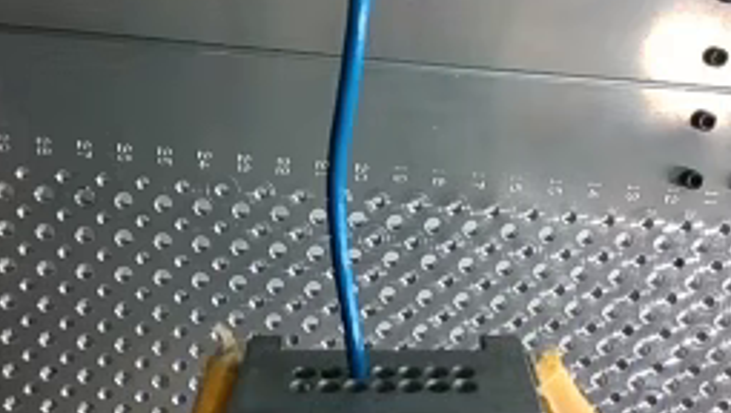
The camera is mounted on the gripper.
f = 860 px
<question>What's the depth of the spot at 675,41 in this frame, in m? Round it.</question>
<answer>0.42</answer>
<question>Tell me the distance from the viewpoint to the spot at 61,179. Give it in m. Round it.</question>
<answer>0.44</answer>
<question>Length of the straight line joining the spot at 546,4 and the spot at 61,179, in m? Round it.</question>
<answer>0.25</answer>
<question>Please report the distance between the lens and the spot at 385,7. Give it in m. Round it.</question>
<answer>0.42</answer>
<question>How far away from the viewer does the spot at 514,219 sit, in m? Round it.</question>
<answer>0.45</answer>
